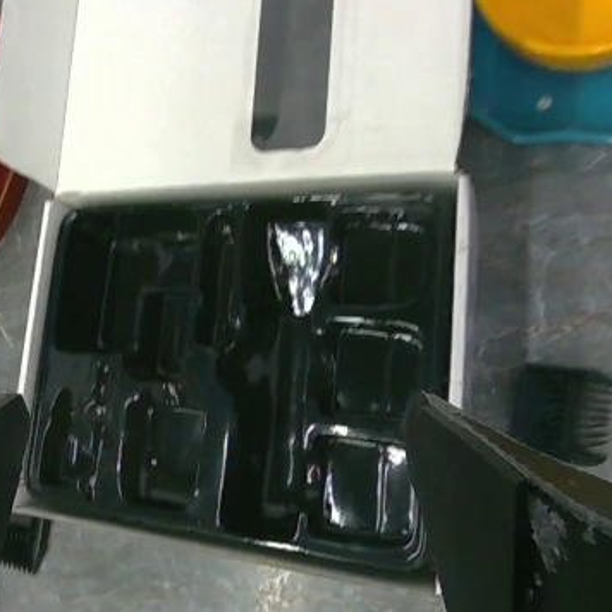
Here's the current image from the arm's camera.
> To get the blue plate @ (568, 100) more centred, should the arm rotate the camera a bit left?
no
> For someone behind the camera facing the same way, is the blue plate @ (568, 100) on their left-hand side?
no
